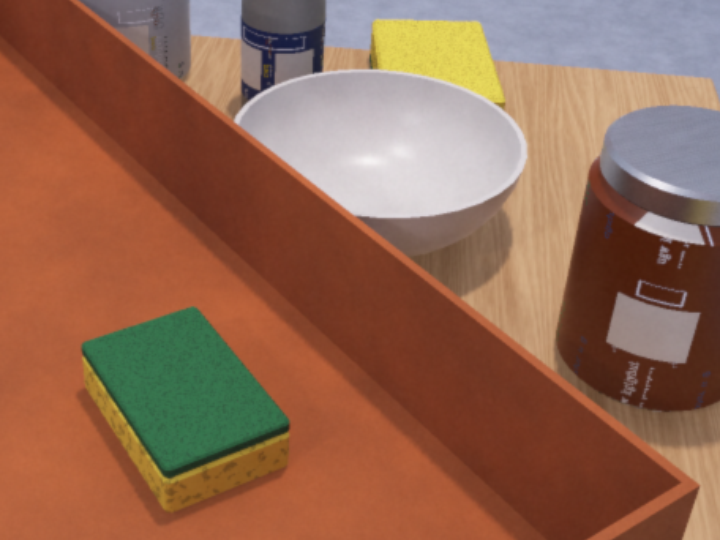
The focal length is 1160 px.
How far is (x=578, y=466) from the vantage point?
0.424m

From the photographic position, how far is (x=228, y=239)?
1.953 feet

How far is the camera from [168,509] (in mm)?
447

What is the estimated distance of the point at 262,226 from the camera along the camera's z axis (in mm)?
560

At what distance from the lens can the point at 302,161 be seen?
0.652 m

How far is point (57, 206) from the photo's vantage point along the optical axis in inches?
24.32

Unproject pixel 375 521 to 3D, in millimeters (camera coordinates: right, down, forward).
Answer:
(6, 98, 455)

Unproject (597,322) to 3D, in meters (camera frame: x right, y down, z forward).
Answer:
(0.101, 0.023, 0.506)

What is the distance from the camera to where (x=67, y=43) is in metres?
0.688

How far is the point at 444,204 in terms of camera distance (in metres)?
0.638

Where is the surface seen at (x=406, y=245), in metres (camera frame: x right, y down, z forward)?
(0.022, -0.012, 0.559)

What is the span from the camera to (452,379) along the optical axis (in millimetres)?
471
